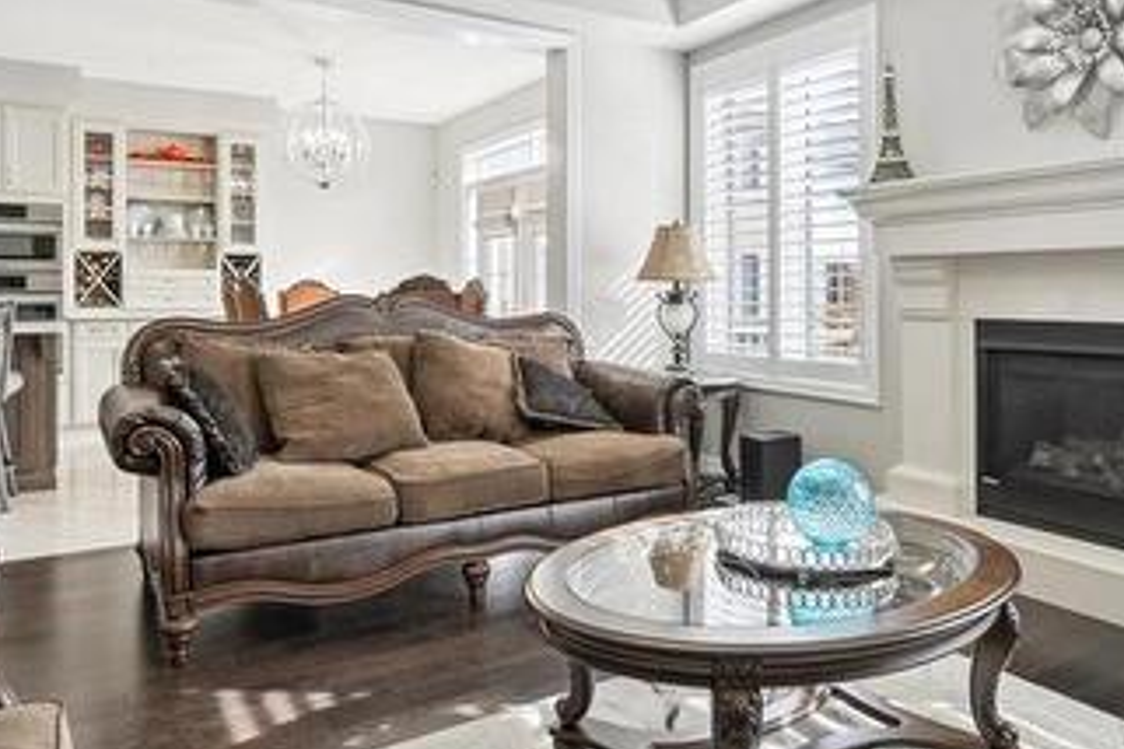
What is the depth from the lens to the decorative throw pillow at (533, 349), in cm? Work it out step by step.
Edge pixels: (492, 334), (573, 361)
True size across the line of sight ≈ 38.0 cm
Apparent size = sqrt((573 - 492)^2 + (361 - 334)^2) = 85 px
Focal length ≈ 930 px
Distance = focal length * true size / apparent size = 930 * 38.0 / 85 = 415.8 cm
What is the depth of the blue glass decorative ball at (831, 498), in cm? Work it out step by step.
Edge pixels: (786, 502), (876, 502)
True size across the line of sight ≈ 19.7 cm
Apparent size = 876 - 786 = 90 px
Distance = focal length * true size / apparent size = 930 * 19.7 / 90 = 203.6 cm
